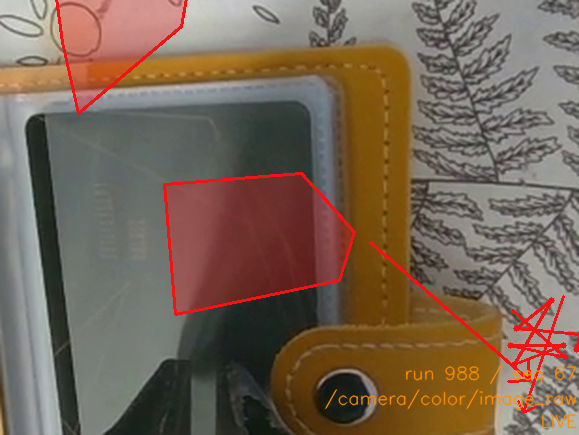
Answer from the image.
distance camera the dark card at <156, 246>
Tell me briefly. About 6.0 inches from the camera.
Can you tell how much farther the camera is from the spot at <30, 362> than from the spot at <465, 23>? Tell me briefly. The spot at <30, 362> sits 1.0 inches further back.
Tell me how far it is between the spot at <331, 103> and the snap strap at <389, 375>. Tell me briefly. Estimated: 1.8 inches.
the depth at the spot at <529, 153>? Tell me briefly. Approximately 5.5 inches.
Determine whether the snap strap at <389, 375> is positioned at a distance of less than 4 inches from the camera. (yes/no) No
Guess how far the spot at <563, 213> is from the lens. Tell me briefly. I'd say 5.5 inches.
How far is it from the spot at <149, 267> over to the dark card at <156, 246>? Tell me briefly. That's roughly 0.2 inches.
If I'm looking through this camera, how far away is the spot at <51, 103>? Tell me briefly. Its depth is about 5.9 inches.
